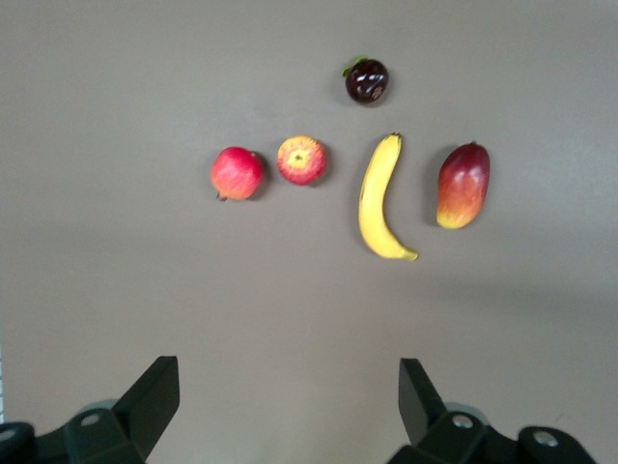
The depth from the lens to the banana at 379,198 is 21.6 inches.
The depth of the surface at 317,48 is 22.3 inches.
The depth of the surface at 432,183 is 22.4 inches.
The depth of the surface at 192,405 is 27.4 inches.
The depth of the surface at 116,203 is 25.9 inches.
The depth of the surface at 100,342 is 27.9 inches.
